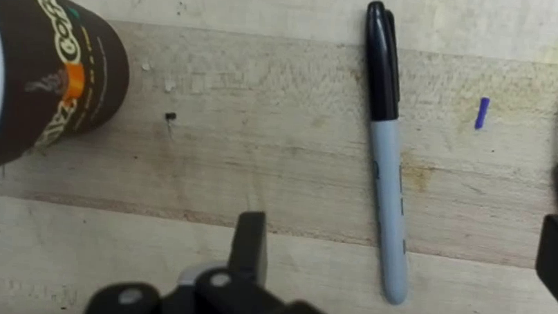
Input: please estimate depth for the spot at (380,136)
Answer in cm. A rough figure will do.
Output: Roughly 22 centimeters
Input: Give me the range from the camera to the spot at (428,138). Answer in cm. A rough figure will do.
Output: Roughly 23 centimeters
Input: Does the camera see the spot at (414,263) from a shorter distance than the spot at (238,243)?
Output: Nope
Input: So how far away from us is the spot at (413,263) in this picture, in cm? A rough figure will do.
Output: Roughly 24 centimeters
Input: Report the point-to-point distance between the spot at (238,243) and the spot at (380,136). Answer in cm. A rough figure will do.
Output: Roughly 11 centimeters
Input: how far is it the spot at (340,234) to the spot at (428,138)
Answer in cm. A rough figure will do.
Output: Roughly 6 centimeters
